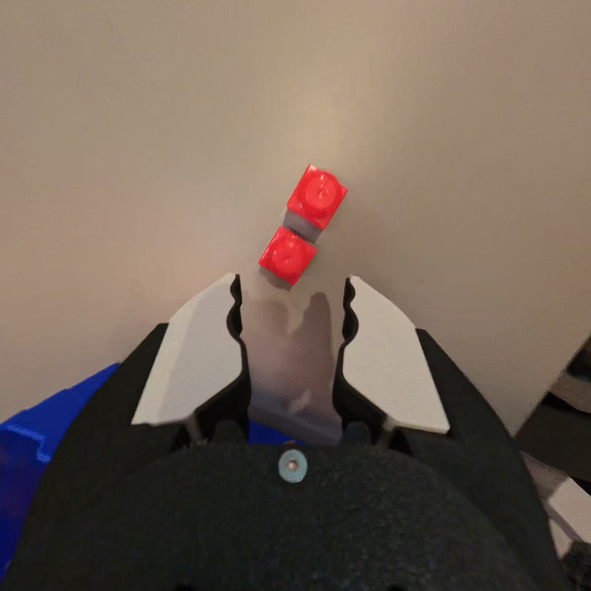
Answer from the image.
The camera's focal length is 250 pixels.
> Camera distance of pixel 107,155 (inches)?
7.6 inches or so.
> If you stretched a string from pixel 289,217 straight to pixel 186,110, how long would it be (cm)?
About 10.9 centimeters, straight-line.
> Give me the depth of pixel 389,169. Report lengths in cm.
Maybe 20.0 centimeters.
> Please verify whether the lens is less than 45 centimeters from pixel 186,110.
Yes.
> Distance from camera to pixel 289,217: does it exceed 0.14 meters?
Yes.
